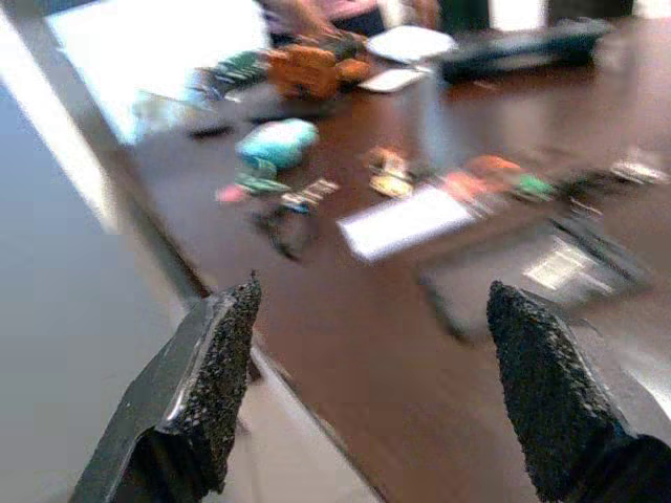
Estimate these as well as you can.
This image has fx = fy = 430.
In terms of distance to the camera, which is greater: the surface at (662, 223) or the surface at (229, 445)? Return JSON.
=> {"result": "surface at (662, 223)"}
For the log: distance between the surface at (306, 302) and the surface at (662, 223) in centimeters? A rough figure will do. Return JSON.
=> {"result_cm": 23}
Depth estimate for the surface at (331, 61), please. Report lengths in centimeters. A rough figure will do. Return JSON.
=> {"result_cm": 69}
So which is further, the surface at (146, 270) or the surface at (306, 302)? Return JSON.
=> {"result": "surface at (146, 270)"}
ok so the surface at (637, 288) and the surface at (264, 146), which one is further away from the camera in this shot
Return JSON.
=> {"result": "surface at (264, 146)"}
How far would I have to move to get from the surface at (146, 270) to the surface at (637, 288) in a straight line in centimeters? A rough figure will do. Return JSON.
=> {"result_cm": 86}
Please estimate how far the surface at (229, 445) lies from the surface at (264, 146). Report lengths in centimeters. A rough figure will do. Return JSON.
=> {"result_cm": 46}
